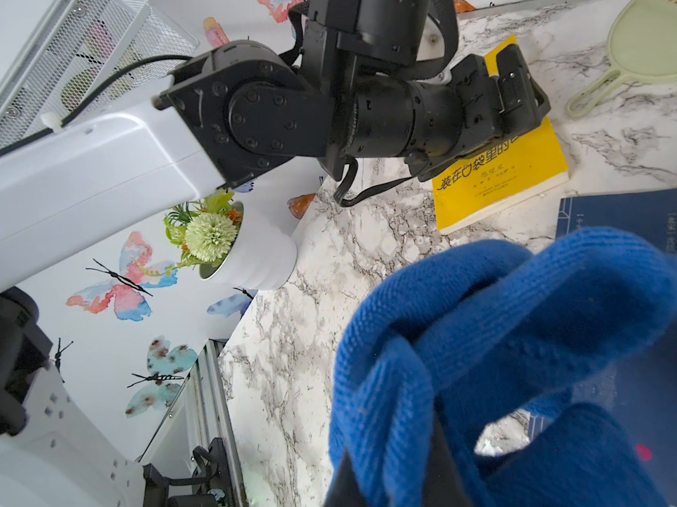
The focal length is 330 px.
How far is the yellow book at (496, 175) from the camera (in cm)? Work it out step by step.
Physical size ≈ 13.9 cm
Edges: (435, 204), (560, 147)
Size in pixels = √((560 - 435)² + (204 - 147)²) = 137 px
Distance = focal length × physical size / size in pixels = 330 × 13.9 / 137 = 33.5 cm
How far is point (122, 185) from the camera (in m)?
0.167
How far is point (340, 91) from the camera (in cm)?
18.5
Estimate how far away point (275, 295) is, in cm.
57.9
